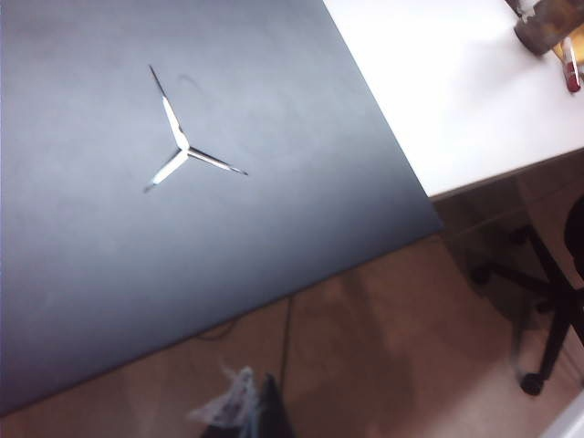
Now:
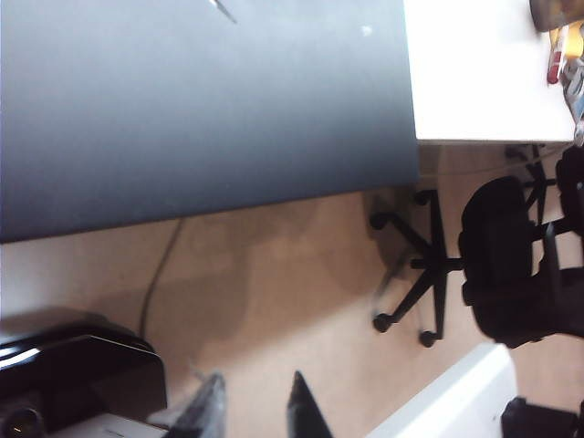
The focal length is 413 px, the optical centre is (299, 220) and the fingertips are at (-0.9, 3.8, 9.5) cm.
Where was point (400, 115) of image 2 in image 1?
[403, 185]
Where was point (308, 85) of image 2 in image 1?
[315, 193]
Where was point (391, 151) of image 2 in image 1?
[405, 213]
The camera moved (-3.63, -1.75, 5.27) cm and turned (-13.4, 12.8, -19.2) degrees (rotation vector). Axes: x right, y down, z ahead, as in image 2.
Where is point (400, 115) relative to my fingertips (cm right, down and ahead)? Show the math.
In image 1: (403, 185)
Lens distortion: small
Without the rotation = (403, 185) rotated by (13.4, -12.8, 19.2) degrees = (334, 110)
Shift in x = 334 - 400 = -66 px
Pixels from centre = 334 - 299 = 35 px
Depth = (focal length * move right - pixels from centre * move ahead) / shift = (413 * (-3.63) - 35 * 5.27) / (-66) = (-1499.19 - 184.45) / (-66) = -1683.64 / (-66) = 25.5 cm
Right of the camera = (x - centre x) * depth / focal length = (400 - 299) * 25.5 / 413 = 6.2 cm
Down from the camera = (y - centre y) * depth / focal length = (115 - 220) * 25.5 / 413 = -6.5 cm
From the fingertips = (right, down, depth) - fingertips = (6.2, -6.5, 25.5) - (-0.9, 3.8, 9.5) = (7.1, -10.3, 16.0) cm
Would the fingertips close on that exact spot? no
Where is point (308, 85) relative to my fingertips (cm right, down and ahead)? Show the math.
In image 1: (315, 193)
Lens distortion: small
Without the rotation = (315, 193) rotated by (13.4, -12.8, 19.2) degrees = (247, 84)
Shift in x = 247 - 308 = -61 px
Pixels from centre = 247 - 299 = -52 px
Depth = (focal length * move right - pixels from centre * move ahead) / shift = (413 * (-3.63) - (-52) * 5.27) / (-61) = (-1499.19 - (-274.04)) / (-61) = -1225.15 / (-61) = 20.1 cm
Right of the camera = (x - centre x) * depth / focal length = (308 - 299) * 20.1 / 413 = 0.4 cm
Down from the camera = (y - centre y) * depth / focal length = (85 - 220) * 20.1 / 413 = -6.6 cm
From the fingertips = (right, down, depth) - fingertips = (0.4, -6.6, 20.1) - (-0.9, 3.8, 9.5) = (1.3, -10.4, 10.6) cm
Would the fingertips close on that exact spot? no
